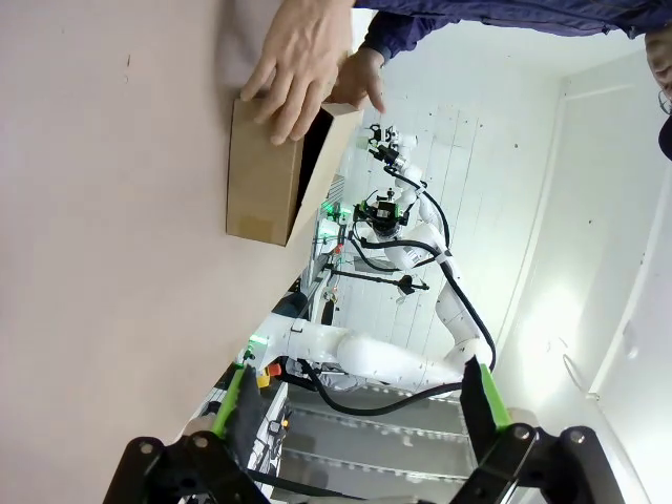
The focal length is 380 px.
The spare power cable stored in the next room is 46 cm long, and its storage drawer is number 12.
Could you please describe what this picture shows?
A person in dark blue clothing is handling a cardboard box on a pale surface, with white robot arms and white walls in the background.

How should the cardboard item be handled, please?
Grip it gently by its sides so that the cardboard isn't crushed.

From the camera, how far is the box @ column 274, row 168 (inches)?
Roughly 17.4 inches.

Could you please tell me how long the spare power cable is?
46 cm

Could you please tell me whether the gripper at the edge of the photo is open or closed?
The gripper is open.

